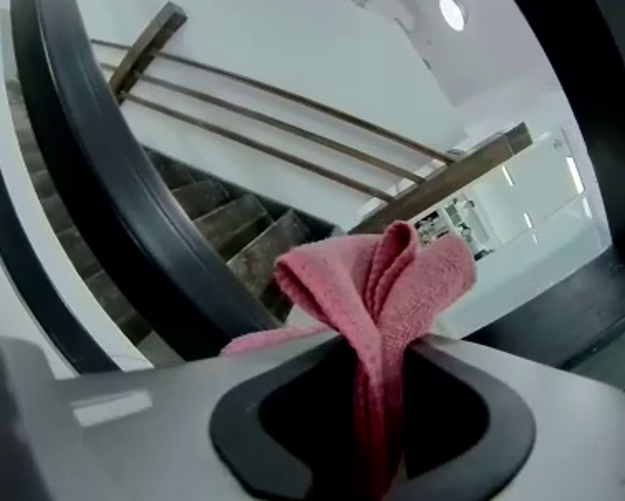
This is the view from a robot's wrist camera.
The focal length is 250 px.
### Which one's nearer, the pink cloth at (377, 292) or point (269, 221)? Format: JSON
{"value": "pink cloth at (377, 292)"}

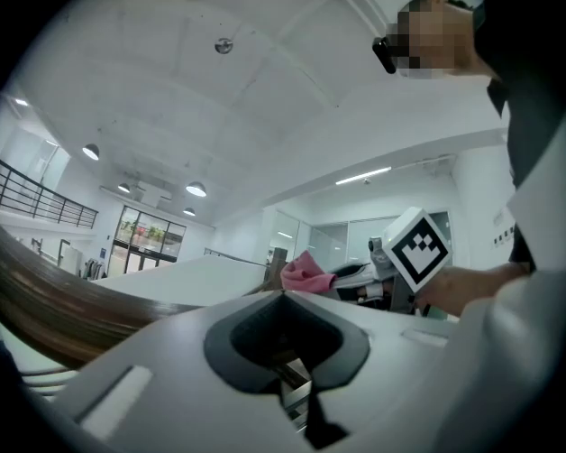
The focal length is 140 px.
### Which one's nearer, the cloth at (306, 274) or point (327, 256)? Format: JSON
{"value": "cloth at (306, 274)"}

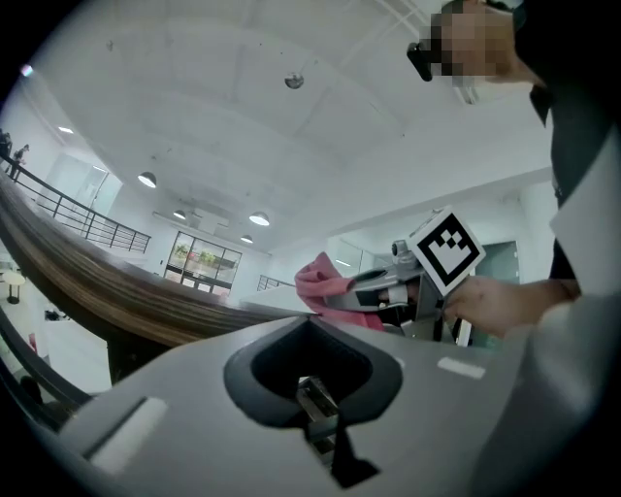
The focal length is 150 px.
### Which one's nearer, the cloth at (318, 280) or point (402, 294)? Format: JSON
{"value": "point (402, 294)"}

